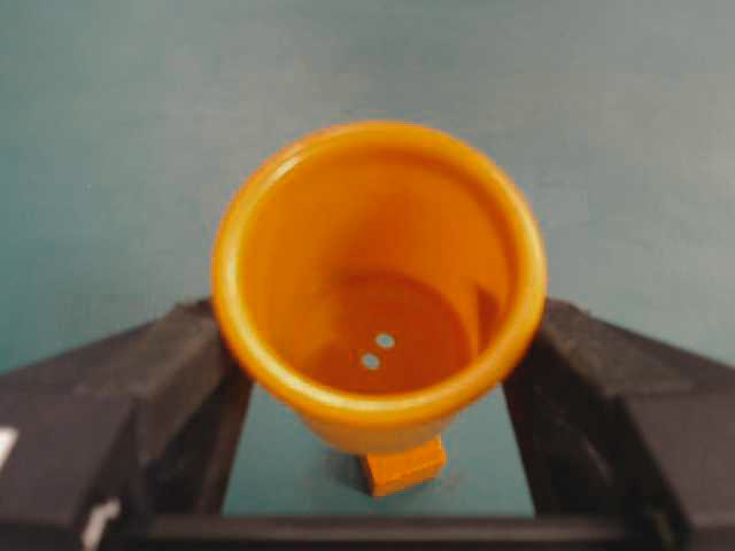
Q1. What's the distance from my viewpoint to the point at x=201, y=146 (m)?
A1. 0.320 metres.

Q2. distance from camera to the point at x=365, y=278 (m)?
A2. I'd say 0.159 metres.

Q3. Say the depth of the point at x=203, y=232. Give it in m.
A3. Roughly 0.300 metres from the viewpoint.

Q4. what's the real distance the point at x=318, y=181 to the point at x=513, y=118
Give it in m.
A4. My estimate is 0.222 metres.

